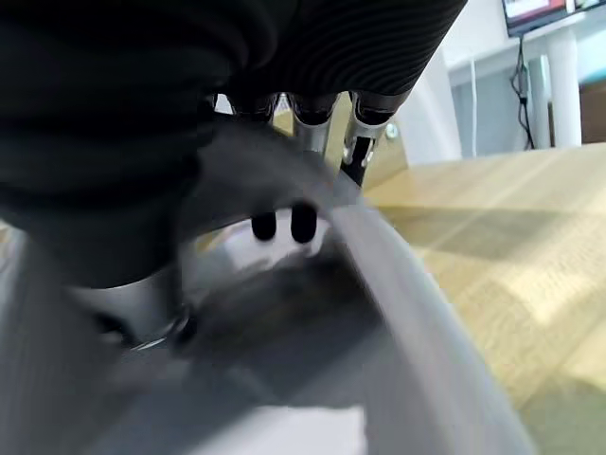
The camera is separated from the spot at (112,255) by 0.07 meters.
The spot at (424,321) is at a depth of 0.07 meters.
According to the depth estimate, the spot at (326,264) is 0.17 meters from the camera.
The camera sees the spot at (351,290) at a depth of 0.15 meters.
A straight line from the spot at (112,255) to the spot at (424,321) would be 0.08 meters long.
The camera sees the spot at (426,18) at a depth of 0.06 meters.
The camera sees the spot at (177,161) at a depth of 0.06 meters.
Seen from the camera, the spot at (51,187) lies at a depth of 0.05 meters.
